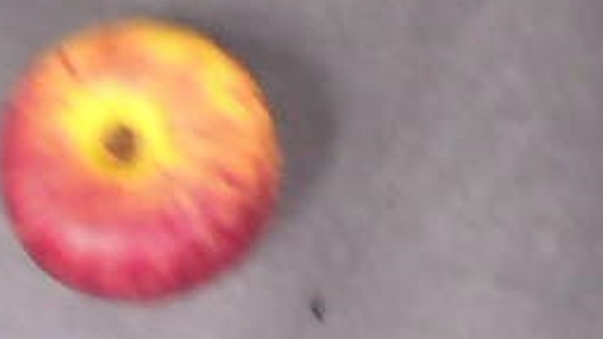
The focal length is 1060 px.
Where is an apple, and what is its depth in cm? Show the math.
Pixel: (137, 137)
Opposite edges: (104, 24), (171, 293)
Size in the image = √((171 - 104)² + (293 - 24)²) = 277 px
Actual size ≈ 6.7 cm
Depth = focal length · actual size / size in the image = 1060 · 6.7 / 277 = 25.6 cm
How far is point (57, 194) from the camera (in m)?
0.250
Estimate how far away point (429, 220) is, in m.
0.307
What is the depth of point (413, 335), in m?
0.306
